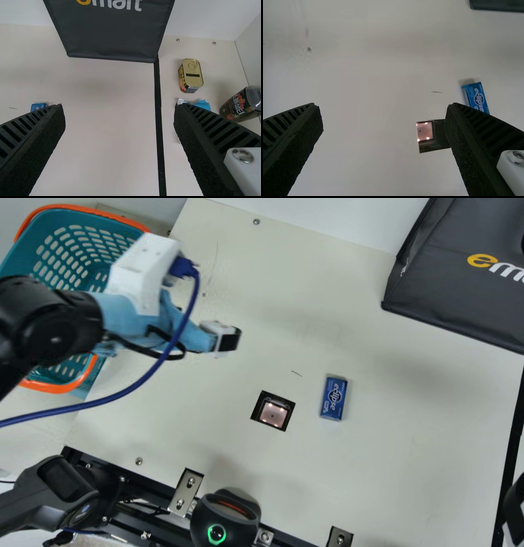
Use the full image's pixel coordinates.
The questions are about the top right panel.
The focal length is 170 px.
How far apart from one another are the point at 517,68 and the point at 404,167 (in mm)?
355

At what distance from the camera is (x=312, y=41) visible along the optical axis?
0.30 m

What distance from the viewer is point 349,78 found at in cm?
31.3

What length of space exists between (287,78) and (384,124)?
0.19 meters

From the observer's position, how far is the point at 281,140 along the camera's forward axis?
0.262 ft

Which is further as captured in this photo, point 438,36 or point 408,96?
point 438,36

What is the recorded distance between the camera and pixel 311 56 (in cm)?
30.1

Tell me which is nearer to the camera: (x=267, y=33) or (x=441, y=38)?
(x=267, y=33)

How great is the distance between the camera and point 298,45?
29.8cm

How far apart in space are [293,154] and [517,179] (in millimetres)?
93

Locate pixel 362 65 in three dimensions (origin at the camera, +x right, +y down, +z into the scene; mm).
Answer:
(-59, -62, 320)

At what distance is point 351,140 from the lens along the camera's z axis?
0.30 meters

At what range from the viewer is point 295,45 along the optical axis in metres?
0.30

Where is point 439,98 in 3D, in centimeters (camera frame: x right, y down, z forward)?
(9.5, 0.0, 35.0)

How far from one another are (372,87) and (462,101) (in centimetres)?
19.4

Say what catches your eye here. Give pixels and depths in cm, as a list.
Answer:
- box (476, 97): 34.3 cm

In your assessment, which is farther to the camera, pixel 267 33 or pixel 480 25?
pixel 480 25

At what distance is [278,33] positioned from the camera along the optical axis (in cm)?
29.2
